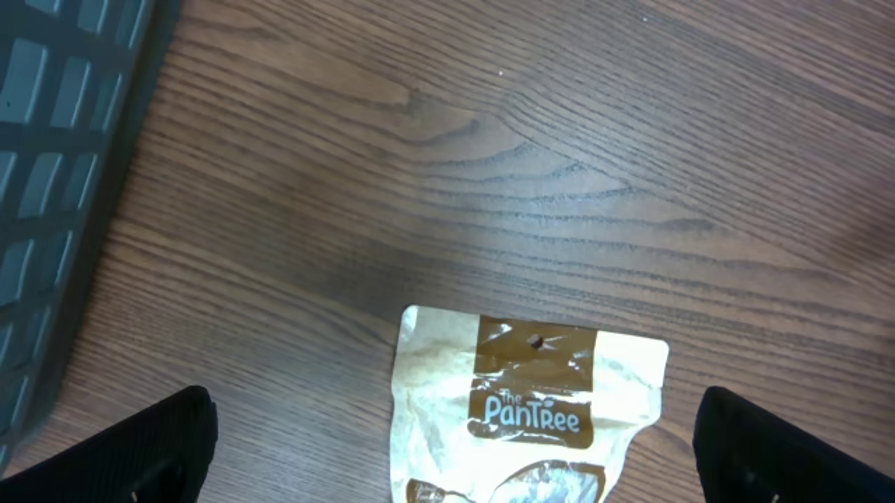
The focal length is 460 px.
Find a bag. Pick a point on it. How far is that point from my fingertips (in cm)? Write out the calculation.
Where the fingertips would meet: pixel (443, 413), depth ≈ 9.5 cm
Bag: pixel (529, 397), depth ≈ 26.9 cm
Forward = object depth − fingertip depth = 26.9 − 9.5 = 17.4 cm
Right of the fingertips ≈ 4.9 cm
Down from the fingertips ≈ 5.2 cm
Straight-line distance = √(forward² + right² + down²) = √(17.4² + 4.9² + 5.2²) = 18.8 cm
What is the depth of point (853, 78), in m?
0.249
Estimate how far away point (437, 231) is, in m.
0.252
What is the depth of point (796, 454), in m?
0.067
